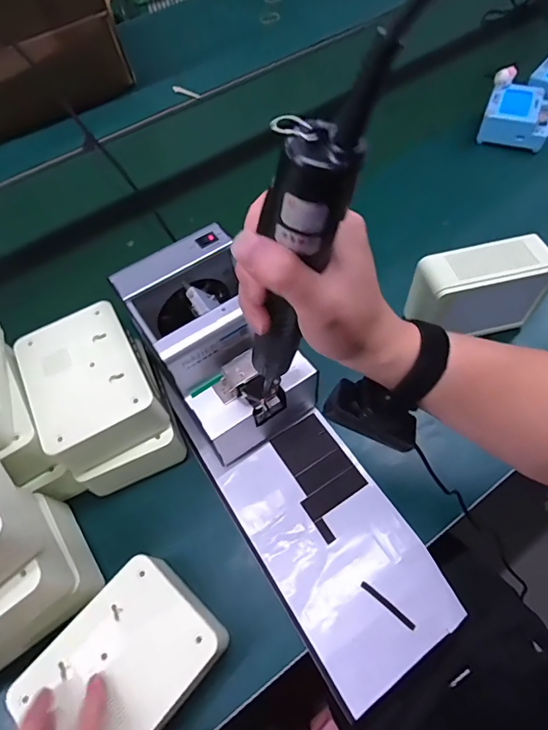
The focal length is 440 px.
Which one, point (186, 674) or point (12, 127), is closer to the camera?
point (186, 674)

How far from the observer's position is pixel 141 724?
317 mm

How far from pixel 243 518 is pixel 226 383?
140mm

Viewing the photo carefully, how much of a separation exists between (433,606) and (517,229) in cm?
61.8

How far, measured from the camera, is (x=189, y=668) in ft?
1.091

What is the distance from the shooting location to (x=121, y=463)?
429mm

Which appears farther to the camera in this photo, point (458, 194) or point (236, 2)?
point (236, 2)

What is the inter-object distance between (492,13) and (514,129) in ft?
1.496

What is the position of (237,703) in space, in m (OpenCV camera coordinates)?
(-0.030, 0.277, 0.356)

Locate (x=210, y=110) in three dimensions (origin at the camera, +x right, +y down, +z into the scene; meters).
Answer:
(-0.134, -0.543, 0.926)

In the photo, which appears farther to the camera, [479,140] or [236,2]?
[236,2]

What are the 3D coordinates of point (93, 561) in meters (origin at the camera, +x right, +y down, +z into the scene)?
(-0.177, 0.193, 0.427)

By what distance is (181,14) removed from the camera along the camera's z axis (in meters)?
1.114

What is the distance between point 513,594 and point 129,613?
1.497 ft

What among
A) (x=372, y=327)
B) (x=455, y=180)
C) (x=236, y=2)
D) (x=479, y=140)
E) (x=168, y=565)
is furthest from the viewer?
(x=236, y=2)

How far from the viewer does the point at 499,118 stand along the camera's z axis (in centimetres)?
66.6

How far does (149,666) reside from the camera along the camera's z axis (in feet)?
1.098

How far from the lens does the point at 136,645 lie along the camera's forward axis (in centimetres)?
34.3

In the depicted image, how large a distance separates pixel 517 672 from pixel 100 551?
0.432 metres

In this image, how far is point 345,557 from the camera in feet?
1.352

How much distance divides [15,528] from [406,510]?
1.152 feet

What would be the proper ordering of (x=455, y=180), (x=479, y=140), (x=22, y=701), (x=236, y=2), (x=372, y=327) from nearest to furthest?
1. (x=372, y=327)
2. (x=22, y=701)
3. (x=479, y=140)
4. (x=455, y=180)
5. (x=236, y=2)

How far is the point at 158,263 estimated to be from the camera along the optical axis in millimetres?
429
